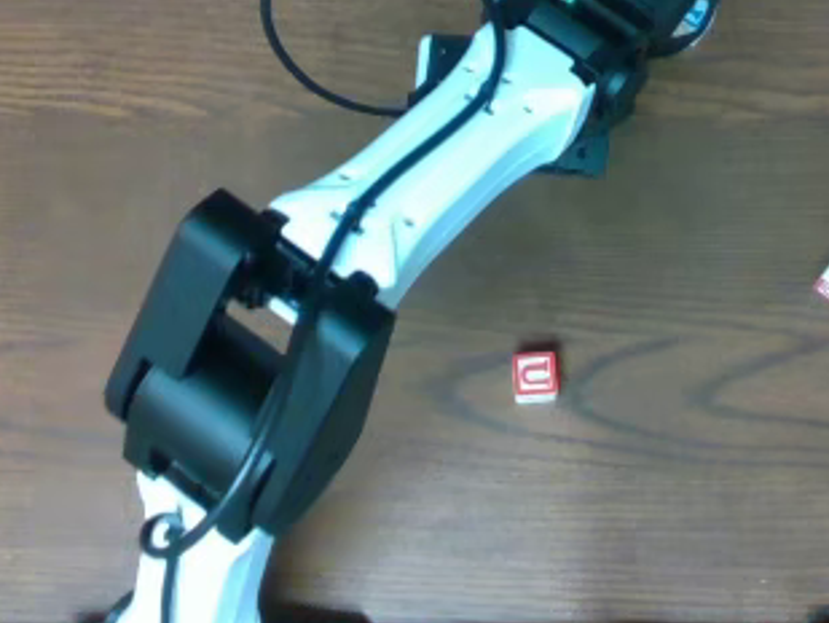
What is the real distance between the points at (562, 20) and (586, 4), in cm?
2.0
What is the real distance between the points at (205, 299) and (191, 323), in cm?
1.3
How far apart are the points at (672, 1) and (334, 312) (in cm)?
31.4
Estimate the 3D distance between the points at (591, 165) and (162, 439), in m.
0.364
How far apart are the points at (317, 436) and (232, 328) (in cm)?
7.6
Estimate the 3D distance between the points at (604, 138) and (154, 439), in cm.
37.5
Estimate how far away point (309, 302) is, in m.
0.502
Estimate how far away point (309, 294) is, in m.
0.498
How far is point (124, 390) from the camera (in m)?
0.507
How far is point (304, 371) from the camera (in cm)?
47.1
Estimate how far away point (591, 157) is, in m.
0.796
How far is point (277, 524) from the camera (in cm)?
50.7
